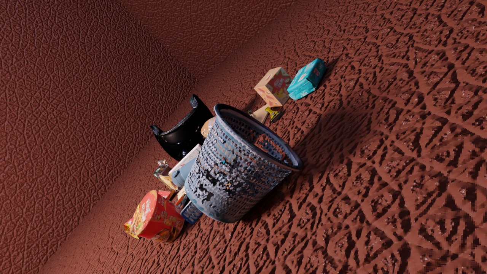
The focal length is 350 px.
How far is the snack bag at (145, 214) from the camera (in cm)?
130.3
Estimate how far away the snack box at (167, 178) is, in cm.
132.6
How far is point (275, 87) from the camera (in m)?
1.13
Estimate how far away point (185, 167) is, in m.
1.25
